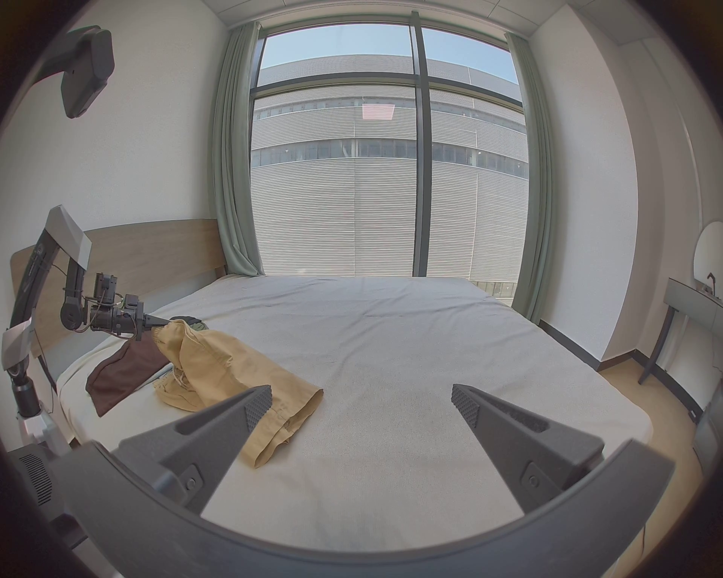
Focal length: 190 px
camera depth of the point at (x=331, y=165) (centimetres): 134.1
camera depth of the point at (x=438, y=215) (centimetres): 135.9
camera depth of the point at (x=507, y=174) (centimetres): 122.1
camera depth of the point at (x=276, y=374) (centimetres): 41.3
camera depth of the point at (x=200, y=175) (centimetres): 111.1
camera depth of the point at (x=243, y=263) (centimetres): 138.5
